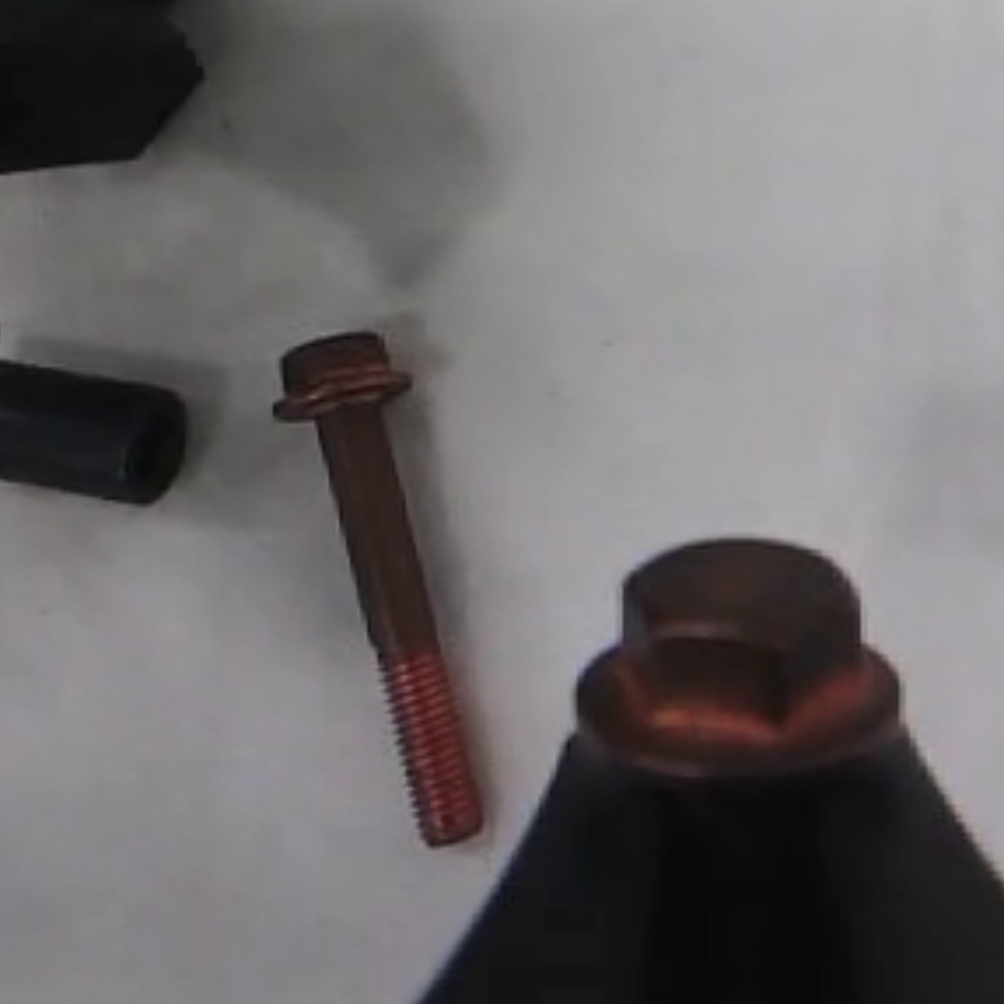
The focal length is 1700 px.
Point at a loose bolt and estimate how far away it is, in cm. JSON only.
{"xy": [386, 578], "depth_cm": 25.1}
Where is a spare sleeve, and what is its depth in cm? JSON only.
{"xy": [57, 435], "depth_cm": 25.6}
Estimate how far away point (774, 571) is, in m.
0.102
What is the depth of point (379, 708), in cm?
25.7
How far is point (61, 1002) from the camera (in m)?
0.257
